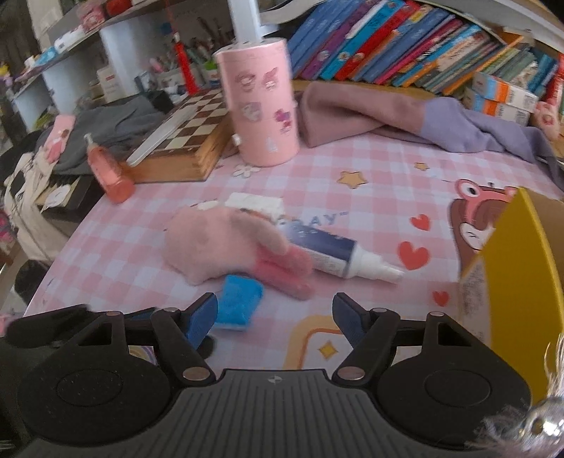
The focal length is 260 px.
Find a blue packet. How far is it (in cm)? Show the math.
Pixel: (238, 307)
Endpoints: (234, 330), (244, 276)
Apparent size = √((244 - 234)² + (330 - 276)²) = 55 px
Real size ≈ 4.4 cm
Depth = focal length × real size / apparent size = 260 × 4.4 / 55 = 20.8 cm
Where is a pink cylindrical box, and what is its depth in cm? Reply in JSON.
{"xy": [261, 102], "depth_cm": 27.2}
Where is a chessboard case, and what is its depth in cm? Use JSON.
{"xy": [187, 141], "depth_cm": 33.1}
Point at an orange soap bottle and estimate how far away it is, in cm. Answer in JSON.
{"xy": [108, 169], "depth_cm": 32.1}
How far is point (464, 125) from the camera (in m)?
0.300
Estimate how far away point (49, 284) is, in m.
0.260
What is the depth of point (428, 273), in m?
0.209
